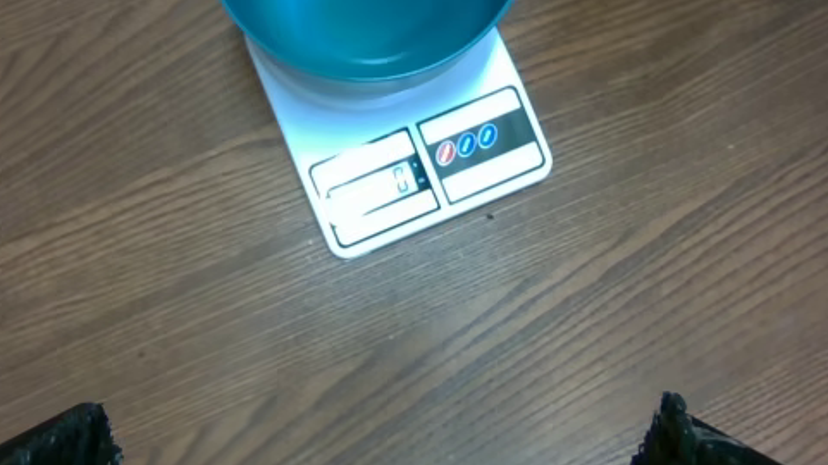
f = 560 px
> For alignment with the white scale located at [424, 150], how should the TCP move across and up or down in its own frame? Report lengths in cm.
right: 2.2 cm, then down: 3.2 cm
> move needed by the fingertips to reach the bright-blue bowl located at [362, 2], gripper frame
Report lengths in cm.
left: 1.7 cm, then up: 5.2 cm, then forward: 30.1 cm
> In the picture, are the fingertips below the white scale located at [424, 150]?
yes
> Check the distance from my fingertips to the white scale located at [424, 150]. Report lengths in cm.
27.1 cm
